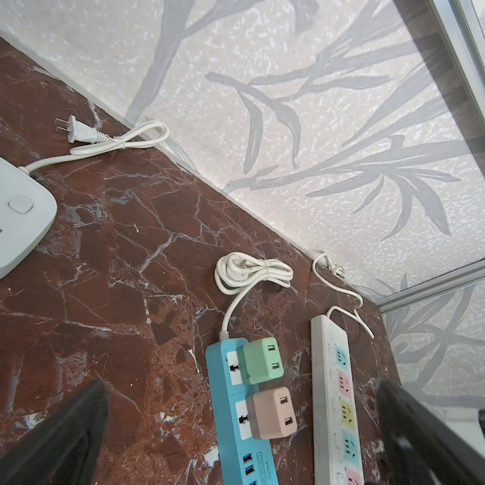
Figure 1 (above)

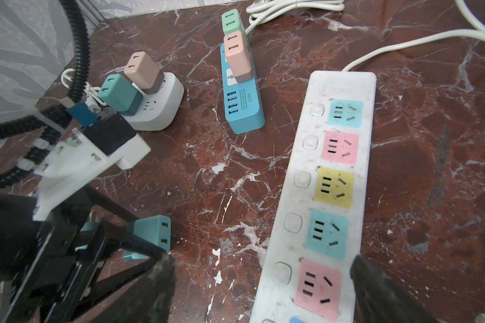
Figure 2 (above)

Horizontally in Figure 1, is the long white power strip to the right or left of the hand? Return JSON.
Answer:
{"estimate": "right"}
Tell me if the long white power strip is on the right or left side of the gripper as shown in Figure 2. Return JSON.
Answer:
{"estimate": "right"}
